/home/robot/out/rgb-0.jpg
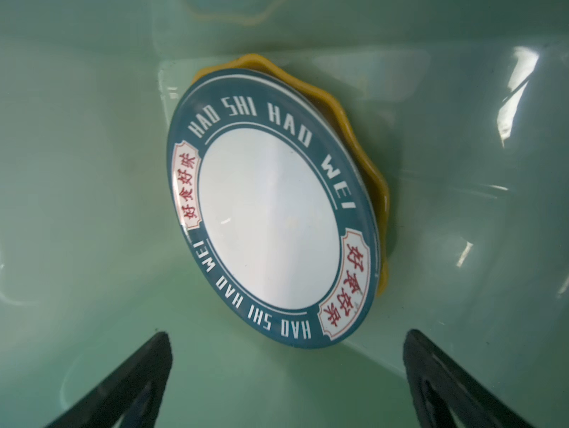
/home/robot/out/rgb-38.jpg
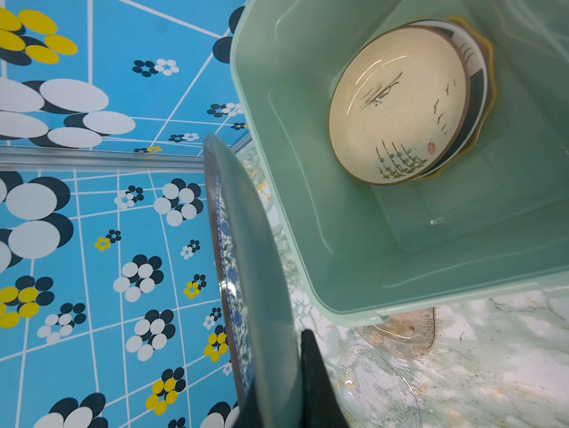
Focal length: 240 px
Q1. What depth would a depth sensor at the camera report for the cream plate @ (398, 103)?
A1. ~31.4 cm

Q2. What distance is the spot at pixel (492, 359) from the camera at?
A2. ~30.1 cm

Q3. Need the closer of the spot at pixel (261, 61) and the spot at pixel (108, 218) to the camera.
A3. the spot at pixel (261, 61)

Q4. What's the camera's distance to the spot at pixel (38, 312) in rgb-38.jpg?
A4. ~51.3 cm

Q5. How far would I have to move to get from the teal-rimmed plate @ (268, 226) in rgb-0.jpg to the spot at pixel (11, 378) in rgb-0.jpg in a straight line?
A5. ~22.0 cm

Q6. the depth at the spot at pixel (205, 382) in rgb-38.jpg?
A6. ~70.0 cm

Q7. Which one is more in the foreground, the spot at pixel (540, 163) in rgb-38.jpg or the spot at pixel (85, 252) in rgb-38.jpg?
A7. the spot at pixel (540, 163) in rgb-38.jpg

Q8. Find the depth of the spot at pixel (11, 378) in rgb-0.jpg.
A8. ~18.3 cm

